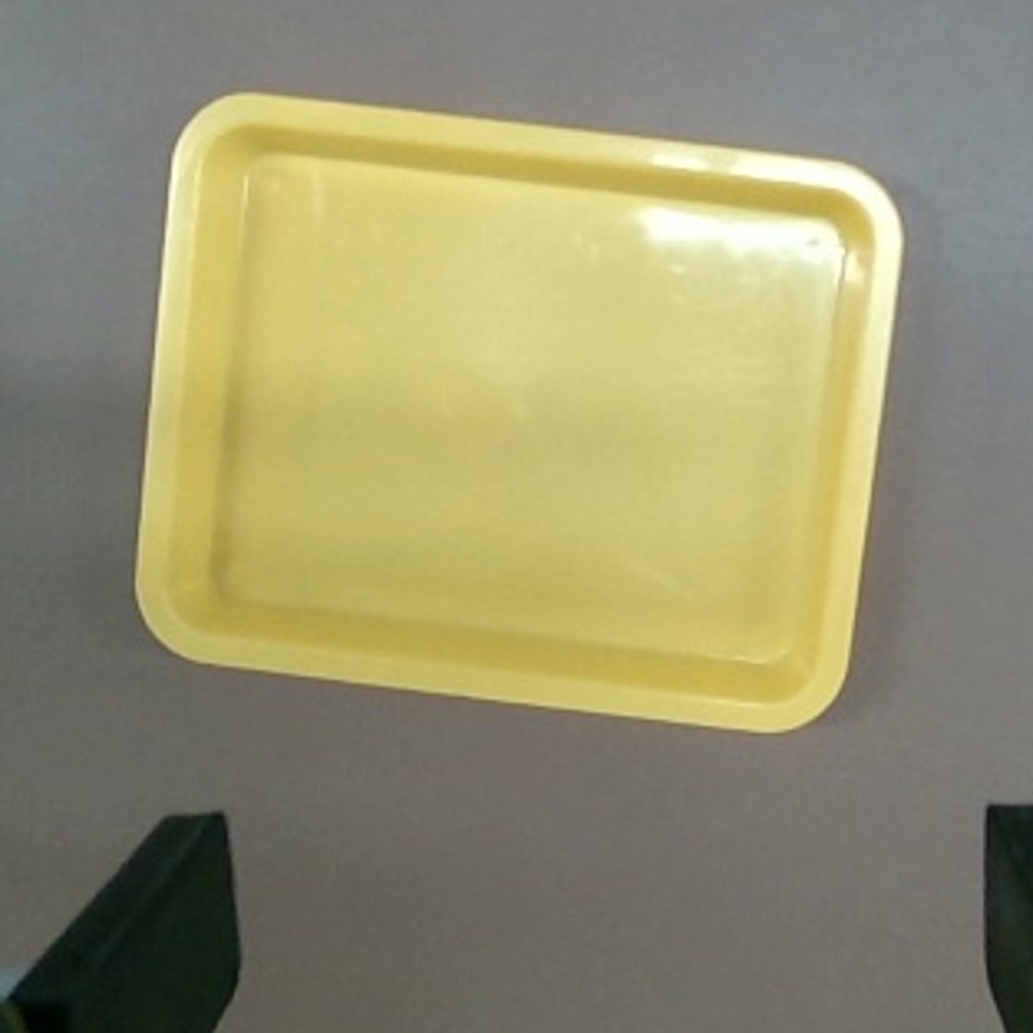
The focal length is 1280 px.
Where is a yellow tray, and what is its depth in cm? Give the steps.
Pixel: (516, 410)
Edges: (154, 371), (875, 455)
Size in the image = √((875 - 154)² + (455 - 371)²) = 726 px
Physical size ≈ 33.2 cm
Depth = focal length · physical size / size in the image = 1280 · 33.2 / 726 = 58.5 cm
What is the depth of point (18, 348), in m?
0.613
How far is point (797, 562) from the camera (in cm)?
61.1
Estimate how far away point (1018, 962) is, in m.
0.133
